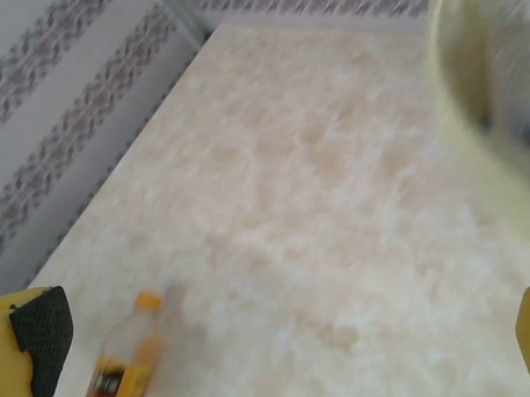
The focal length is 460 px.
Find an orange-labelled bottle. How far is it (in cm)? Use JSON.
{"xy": [132, 346], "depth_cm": 51.8}
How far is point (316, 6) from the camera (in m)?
0.73
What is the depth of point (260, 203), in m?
0.62
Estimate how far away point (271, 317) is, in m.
0.51
